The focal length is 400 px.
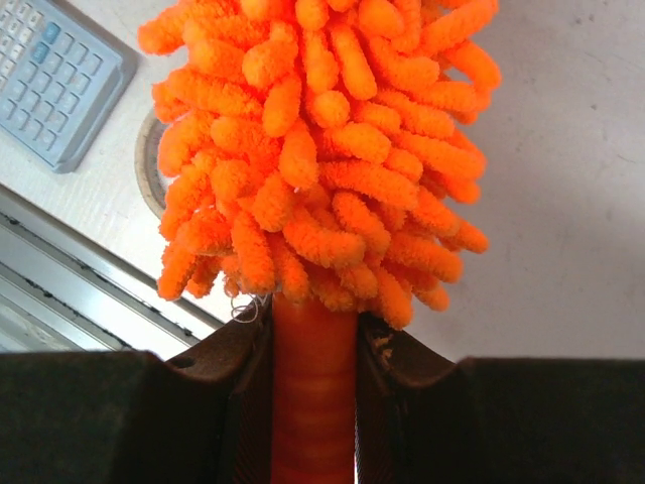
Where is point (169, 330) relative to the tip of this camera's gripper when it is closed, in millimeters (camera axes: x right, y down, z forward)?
(-93, 35, 99)

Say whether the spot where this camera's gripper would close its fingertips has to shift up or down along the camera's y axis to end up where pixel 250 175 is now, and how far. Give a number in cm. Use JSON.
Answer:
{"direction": "up", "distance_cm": 3.3}

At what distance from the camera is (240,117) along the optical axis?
91mm

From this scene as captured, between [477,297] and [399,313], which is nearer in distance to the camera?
[399,313]

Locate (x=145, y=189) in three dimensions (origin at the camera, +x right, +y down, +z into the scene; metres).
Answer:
(-0.104, -0.034, 0.235)

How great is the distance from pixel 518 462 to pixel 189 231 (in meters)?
0.08

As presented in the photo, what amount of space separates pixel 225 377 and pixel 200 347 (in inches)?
1.11

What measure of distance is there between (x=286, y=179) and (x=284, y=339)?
46 mm

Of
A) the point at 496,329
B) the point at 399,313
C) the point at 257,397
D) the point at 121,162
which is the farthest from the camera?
the point at 121,162

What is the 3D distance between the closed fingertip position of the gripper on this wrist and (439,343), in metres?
0.11

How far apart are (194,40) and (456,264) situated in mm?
85

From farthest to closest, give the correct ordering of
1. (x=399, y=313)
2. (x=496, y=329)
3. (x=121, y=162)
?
(x=121, y=162), (x=496, y=329), (x=399, y=313)

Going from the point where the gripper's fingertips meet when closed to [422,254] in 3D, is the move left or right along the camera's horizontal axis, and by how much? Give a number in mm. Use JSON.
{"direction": "right", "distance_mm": 29}

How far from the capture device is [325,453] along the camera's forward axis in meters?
0.11

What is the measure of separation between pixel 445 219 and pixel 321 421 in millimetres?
65

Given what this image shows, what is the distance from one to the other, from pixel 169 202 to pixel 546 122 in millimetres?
200

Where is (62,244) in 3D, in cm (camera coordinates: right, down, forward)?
(-16.7, -0.1, 25.5)

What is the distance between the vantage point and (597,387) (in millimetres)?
33

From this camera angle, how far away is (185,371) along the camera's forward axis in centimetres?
7.1

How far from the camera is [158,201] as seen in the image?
236 mm

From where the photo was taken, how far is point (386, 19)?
9.0 centimetres

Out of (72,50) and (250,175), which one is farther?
(72,50)

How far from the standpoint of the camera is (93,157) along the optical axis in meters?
0.25

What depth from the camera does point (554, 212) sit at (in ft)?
0.69

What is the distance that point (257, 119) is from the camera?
9.1 cm

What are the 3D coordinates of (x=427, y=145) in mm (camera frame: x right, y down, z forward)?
(27, -26, 101)

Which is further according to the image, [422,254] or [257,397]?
[422,254]
